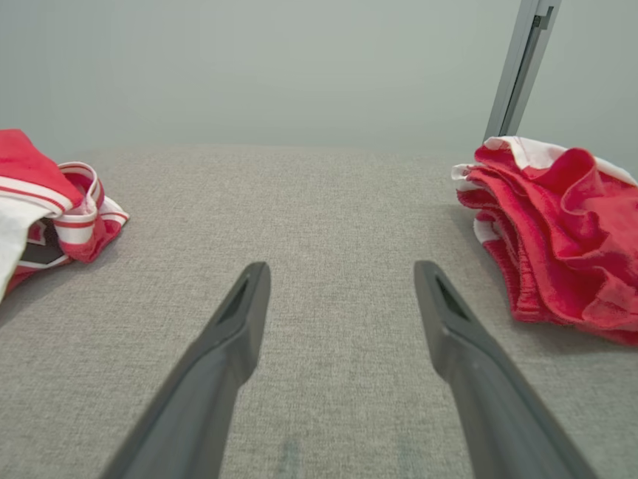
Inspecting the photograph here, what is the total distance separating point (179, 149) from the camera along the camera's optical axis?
413 mm

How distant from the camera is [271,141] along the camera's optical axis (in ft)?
2.350

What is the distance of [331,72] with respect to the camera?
25.06 inches

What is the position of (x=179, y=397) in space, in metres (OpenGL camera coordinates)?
(-0.025, -0.029, -0.067)

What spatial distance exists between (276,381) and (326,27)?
1.943ft

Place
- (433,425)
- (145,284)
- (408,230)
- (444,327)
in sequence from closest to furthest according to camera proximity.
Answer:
(444,327) → (433,425) → (145,284) → (408,230)

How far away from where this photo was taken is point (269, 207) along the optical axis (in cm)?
29.7

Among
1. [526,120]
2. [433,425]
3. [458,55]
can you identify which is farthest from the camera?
[526,120]

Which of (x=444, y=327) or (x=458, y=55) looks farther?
(x=458, y=55)

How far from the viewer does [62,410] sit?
170mm

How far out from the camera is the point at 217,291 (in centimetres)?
22.2

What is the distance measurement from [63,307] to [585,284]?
283mm

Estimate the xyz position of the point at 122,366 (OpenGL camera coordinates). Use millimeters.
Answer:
(-97, -63, -186)

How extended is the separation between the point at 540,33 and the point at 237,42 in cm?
51.6

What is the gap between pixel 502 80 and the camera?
2.051 ft

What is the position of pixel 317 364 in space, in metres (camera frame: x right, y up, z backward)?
(0.000, -0.063, -0.182)

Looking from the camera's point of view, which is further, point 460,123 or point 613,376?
point 460,123

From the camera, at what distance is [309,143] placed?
71.4 centimetres

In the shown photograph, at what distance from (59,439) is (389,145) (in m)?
0.662

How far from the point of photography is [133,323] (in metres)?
0.206

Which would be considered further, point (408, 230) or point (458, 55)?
point (458, 55)

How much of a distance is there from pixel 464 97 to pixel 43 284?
669 millimetres

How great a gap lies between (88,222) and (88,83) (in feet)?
1.896
